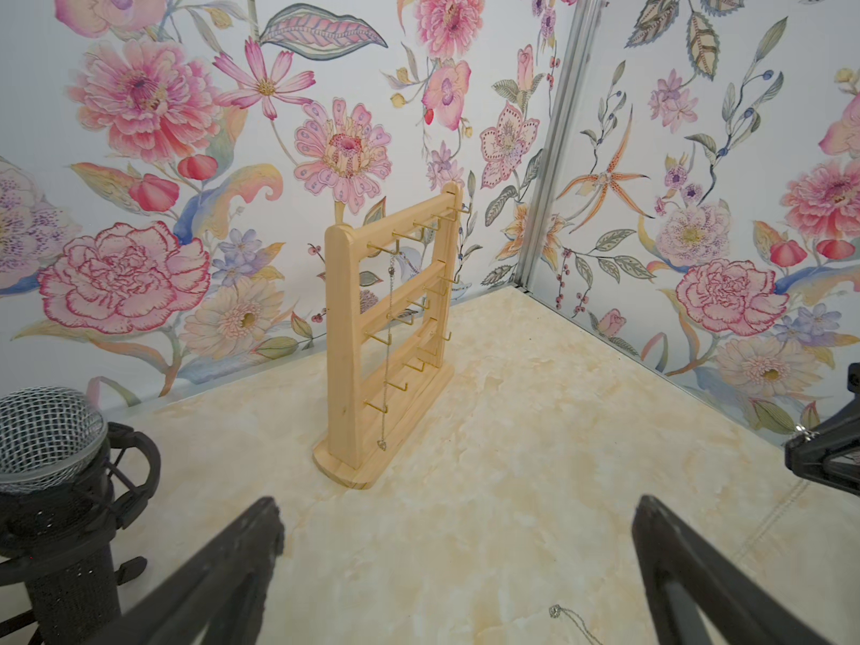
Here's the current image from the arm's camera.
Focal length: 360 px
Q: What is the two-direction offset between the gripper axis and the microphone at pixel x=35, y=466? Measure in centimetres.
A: 21.7 to the left and 6.1 down
